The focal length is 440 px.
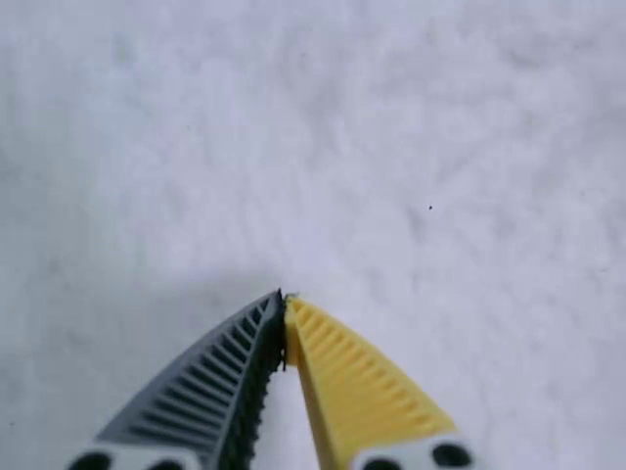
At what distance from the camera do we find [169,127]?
15.1 centimetres

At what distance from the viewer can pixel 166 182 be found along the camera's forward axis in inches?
5.84

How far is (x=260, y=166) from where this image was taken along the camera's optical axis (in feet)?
0.485

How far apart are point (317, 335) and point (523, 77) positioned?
0.362ft

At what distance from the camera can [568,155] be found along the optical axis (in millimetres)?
144

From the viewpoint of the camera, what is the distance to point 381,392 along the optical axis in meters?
0.092

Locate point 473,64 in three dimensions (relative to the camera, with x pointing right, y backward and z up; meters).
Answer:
(0.054, -0.149, 0.058)

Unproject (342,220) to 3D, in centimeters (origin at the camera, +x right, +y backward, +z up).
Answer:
(1.0, -14.4, 0.5)

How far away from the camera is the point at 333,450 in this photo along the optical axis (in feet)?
0.260

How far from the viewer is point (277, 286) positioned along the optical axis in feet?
0.468

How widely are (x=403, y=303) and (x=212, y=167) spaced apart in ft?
0.252

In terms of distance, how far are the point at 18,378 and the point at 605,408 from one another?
0.184 meters

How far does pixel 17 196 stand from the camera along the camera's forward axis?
0.492 feet

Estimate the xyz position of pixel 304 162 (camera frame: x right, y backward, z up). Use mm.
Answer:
(-3, -147, 25)

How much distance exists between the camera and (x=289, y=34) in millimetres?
153

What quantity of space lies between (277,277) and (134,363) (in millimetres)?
53

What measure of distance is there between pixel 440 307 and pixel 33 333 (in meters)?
0.131

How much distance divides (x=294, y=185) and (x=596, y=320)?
103mm
